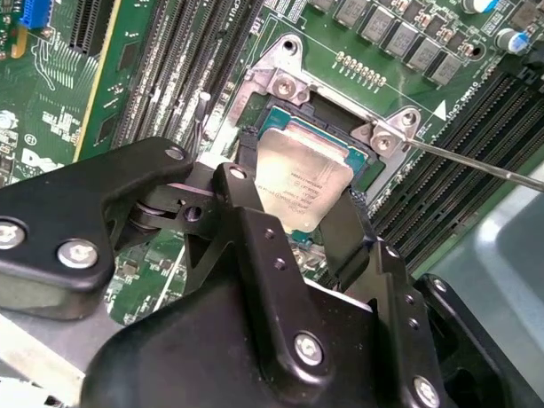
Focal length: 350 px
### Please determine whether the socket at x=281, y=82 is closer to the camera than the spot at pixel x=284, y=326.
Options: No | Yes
No

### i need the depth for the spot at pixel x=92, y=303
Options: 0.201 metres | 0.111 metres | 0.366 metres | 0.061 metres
0.061 metres

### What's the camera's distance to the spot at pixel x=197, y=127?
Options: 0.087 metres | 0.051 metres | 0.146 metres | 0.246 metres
0.146 metres

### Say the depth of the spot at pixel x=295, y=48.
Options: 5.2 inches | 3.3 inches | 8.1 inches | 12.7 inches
5.2 inches

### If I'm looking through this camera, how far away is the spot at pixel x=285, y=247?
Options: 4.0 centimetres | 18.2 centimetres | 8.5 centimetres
8.5 centimetres

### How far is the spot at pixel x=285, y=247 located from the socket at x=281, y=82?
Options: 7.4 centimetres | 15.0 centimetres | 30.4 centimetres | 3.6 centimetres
7.4 centimetres

